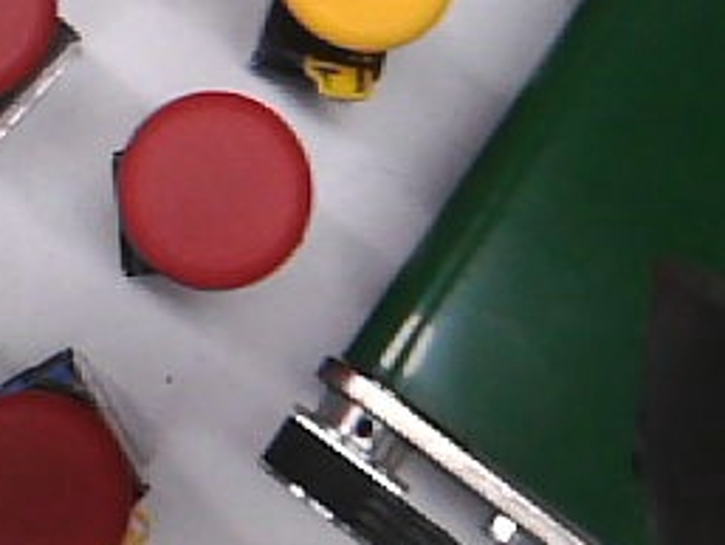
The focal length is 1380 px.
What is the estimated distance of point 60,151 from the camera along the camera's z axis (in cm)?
33.5

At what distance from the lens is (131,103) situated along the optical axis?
0.34m

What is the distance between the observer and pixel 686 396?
0.390ft

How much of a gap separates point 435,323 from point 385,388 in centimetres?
1.6

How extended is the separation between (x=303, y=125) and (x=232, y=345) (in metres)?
0.06

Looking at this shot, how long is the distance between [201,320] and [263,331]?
0.01 m

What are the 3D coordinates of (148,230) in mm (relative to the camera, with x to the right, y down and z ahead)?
(-41, -8, 264)

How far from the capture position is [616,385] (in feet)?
0.94

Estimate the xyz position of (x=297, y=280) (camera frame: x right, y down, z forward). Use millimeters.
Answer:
(-16, 2, 344)

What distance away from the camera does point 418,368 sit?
0.911 feet

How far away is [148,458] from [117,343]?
0.092ft

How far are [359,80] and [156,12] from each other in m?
0.06

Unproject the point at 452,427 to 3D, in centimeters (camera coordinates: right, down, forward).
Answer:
(1.7, 2.9, 27.8)

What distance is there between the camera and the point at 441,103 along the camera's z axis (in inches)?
13.85

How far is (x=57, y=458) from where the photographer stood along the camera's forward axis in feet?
0.58

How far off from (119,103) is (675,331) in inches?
9.34

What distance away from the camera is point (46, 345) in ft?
1.09

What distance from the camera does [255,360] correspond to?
34.2cm
